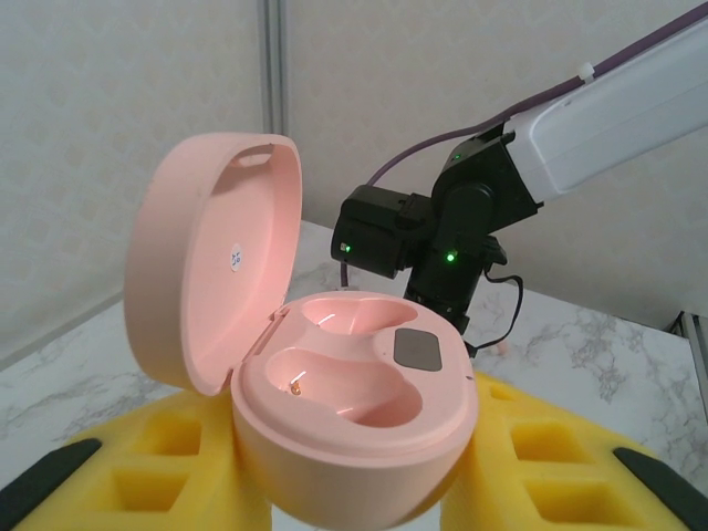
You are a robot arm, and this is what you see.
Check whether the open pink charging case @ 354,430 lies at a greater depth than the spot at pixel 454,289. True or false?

False.

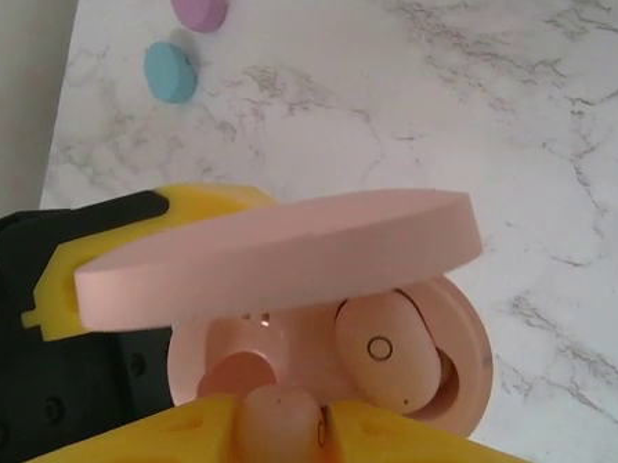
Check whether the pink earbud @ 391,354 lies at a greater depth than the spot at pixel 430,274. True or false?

True.

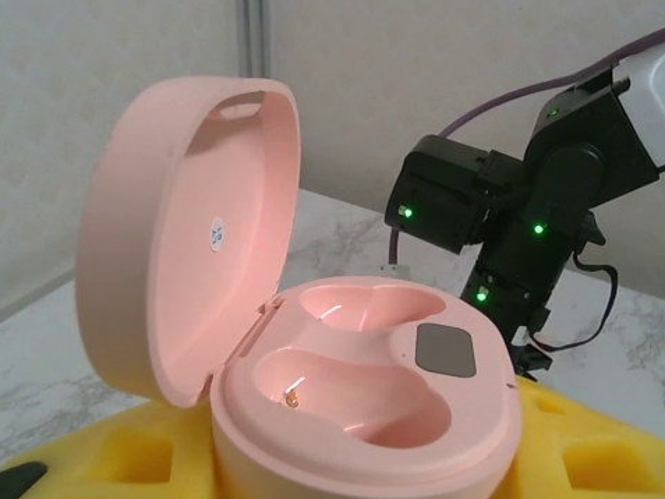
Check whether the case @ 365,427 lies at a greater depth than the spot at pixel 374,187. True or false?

False.

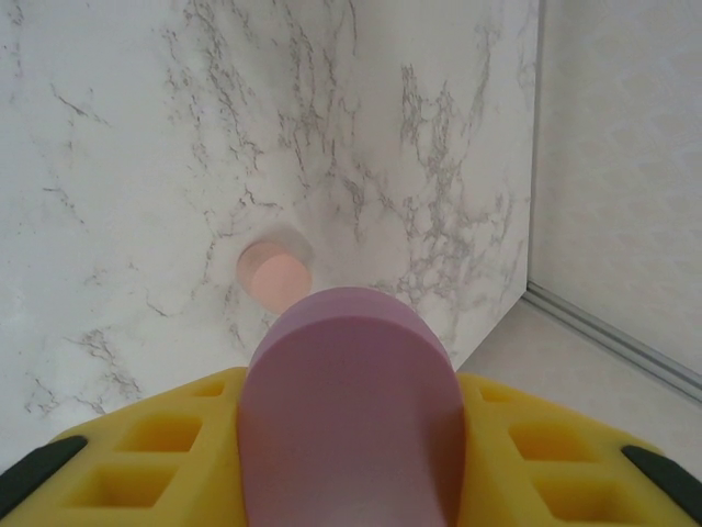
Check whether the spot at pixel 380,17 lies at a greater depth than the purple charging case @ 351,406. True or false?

True.

